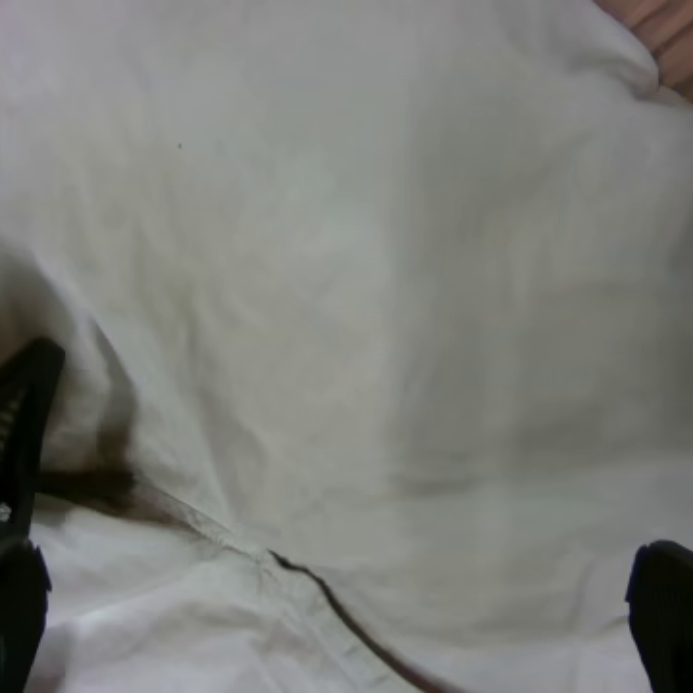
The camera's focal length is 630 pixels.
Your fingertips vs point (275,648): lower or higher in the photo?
higher
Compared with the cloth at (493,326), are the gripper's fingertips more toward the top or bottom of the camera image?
bottom
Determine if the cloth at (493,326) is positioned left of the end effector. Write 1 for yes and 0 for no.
0
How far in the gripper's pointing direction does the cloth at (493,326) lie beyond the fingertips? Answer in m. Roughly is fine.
about 0.14m
